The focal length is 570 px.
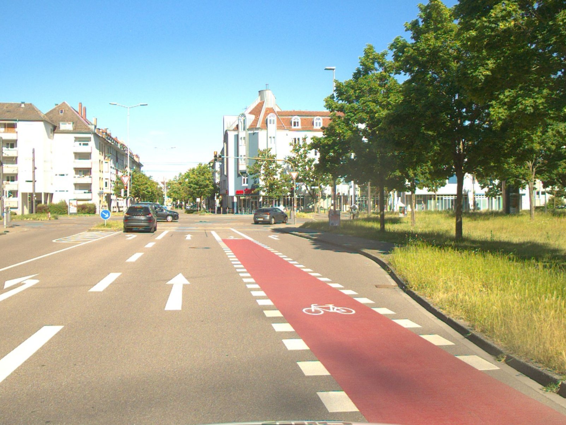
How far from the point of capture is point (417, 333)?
7.34 metres

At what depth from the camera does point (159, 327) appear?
25.1 ft

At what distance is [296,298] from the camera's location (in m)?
10.2

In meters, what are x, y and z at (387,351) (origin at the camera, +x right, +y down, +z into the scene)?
(1.17, 1.48, 6.39)

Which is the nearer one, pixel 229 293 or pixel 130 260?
pixel 229 293

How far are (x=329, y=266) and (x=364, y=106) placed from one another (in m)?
14.1

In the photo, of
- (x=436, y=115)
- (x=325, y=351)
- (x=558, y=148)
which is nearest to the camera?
(x=325, y=351)

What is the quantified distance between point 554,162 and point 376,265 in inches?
1491

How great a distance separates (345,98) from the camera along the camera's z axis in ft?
96.3

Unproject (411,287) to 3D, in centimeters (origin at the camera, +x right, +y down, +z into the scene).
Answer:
(246, 136, 1098)

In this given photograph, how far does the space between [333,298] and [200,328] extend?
3.17 m

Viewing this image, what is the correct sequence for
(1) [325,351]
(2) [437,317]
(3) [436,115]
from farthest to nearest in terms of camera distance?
(3) [436,115] > (2) [437,317] > (1) [325,351]

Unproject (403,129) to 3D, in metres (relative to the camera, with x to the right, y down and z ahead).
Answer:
(4.15, -2.75, 19.79)

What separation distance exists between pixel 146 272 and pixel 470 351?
943 centimetres

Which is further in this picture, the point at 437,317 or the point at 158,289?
the point at 158,289

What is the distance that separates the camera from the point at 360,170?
93.1 feet

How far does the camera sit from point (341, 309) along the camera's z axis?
908 cm

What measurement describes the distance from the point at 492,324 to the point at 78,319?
5.55 meters

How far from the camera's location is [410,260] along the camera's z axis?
1292 centimetres

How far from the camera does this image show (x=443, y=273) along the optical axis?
1055cm

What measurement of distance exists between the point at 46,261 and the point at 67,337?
10587mm

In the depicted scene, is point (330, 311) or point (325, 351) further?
point (330, 311)

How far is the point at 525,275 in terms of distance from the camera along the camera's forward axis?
982 centimetres
